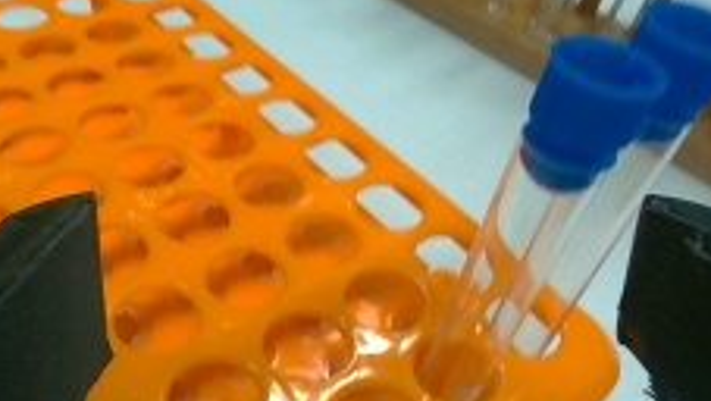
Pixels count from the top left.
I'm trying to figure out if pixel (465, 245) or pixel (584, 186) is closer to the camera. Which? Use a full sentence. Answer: Of pixel (584, 186) and pixel (465, 245), the one nearer the lens is pixel (584, 186).
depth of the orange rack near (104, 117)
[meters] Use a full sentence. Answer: The camera's distance to the orange rack near (104, 117) comes out to 0.191 metres.
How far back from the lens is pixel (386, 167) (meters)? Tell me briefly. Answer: From the lens, pixel (386, 167) is about 0.191 metres away.
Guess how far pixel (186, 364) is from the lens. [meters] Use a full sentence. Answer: Seen from the camera, pixel (186, 364) lies at a depth of 0.134 metres.
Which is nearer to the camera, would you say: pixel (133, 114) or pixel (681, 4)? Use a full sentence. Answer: In the depth comparison of pixel (133, 114) and pixel (681, 4), the closer one is pixel (681, 4).
